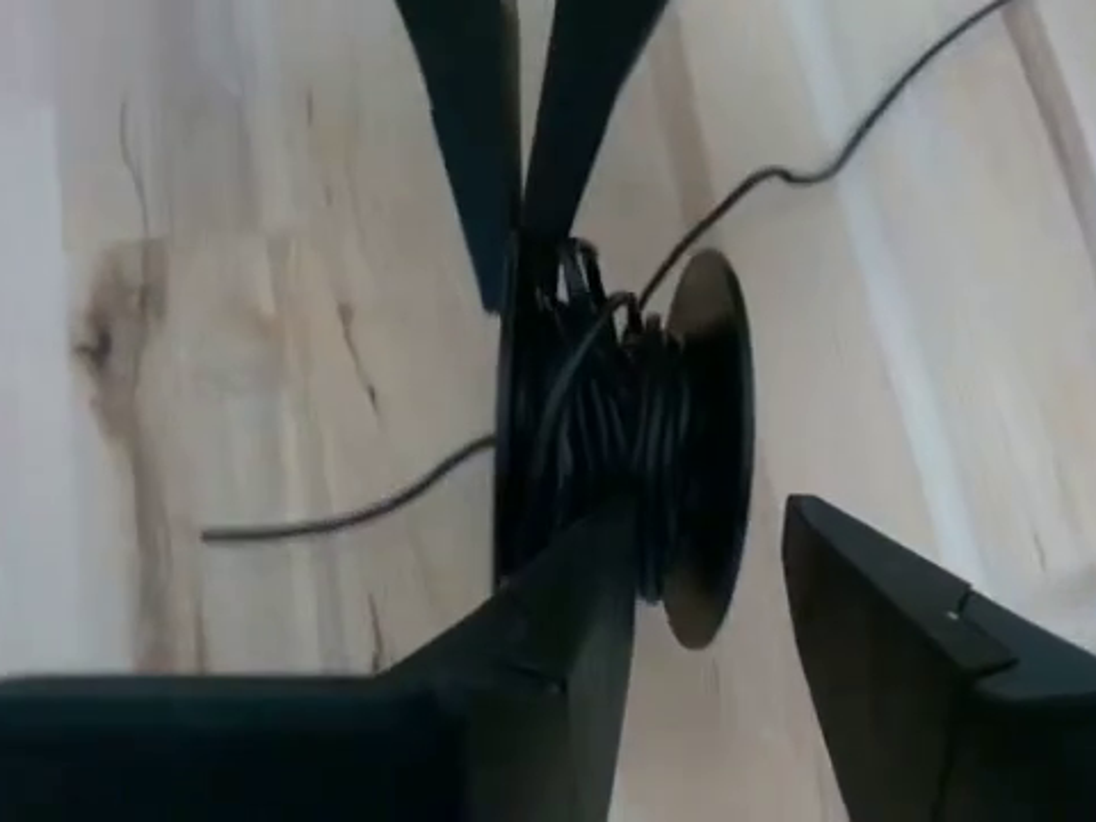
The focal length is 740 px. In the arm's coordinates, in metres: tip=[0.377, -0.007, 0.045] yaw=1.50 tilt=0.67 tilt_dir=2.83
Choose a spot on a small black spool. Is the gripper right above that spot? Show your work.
Small black spool: at (688, 569)
Spot straight below the gripper: (714, 529)
Error right in the picture: about -0.003 m
Error up in the picture: about -0.005 m
Picture right, in the arm's axes = (cos(yaw), sin(yaw)) = (cos(1.50), sin(1.50)) = (0.071, 0.997)
Picture up, in the arm's axes = (-sin(yaw), cos(yaw)) = (-0.997, 0.071)
Move = error right * picture right + error up * picture up = -0.003 * (0.071, 0.997) + (-0.005) * (-0.997, 0.071) = (0.005, -0.003) m
Target = tip + move = (0.377, -0.007) + (0.005, -0.003) = (0.382, -0.010) m
Length of the move = sqrt(0.005^2 + (-0.003)^2) = 0.006 m
Lined up (within 0.02 m)? 0.006 < 0.02, so yes
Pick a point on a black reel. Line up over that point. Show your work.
Black reel: at (624, 387)
Spot straight below the gripper: (714, 529)
Error right in the picture: about -0.014 m
Error up in the picture: about 0.022 m
Picture right, in the arm's axes = (cos(yaw), sin(yaw)) = (cos(1.50), sin(1.50)) = (0.071, 0.997)
Picture up, in the arm's axes = (-sin(yaw), cos(yaw)) = (-0.997, 0.071)
Move = error right * picture right + error up * picture up = -0.014 * (0.071, 0.997) + 0.022 * (-0.997, 0.071) = (-0.023, -0.012) m
Target = tip + move = (0.377, -0.007) + (-0.023, -0.012) = (0.354, -0.019) m
Length of the move = sqrt((-0.023)^2 + (-0.012)^2) = 0.026 m
Lined up before the move (within 0.02 m)? 0.026 >= 0.02, so no
